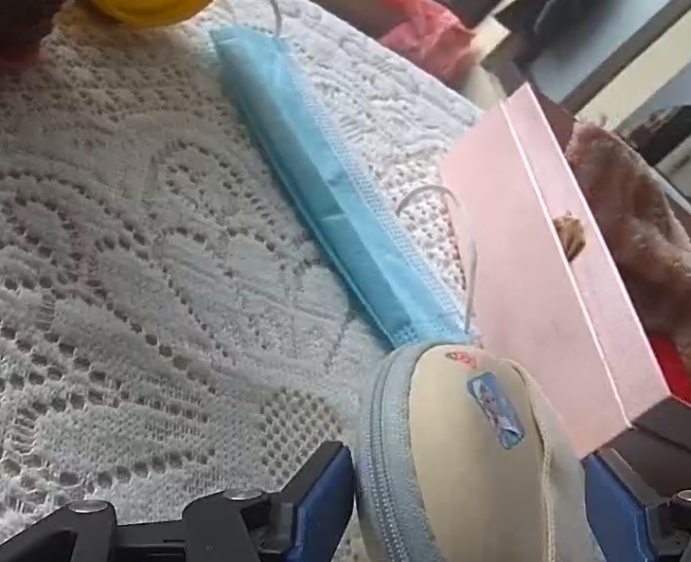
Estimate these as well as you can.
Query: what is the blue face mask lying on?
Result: the blue face mask is lying on the white lace tablecloth.
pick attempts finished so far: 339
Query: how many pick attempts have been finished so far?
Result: 339 pick attempts have been finished so far.
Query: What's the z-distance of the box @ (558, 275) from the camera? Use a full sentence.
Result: The box @ (558, 275) sits 26.8 cm from the camera.
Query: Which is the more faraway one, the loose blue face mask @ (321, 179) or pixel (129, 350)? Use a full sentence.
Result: As for the loose blue face mask @ (321, 179) and pixel (129, 350), the farther away is the loose blue face mask @ (321, 179).
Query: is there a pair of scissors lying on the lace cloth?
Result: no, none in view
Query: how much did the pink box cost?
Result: can't tell that from a photo
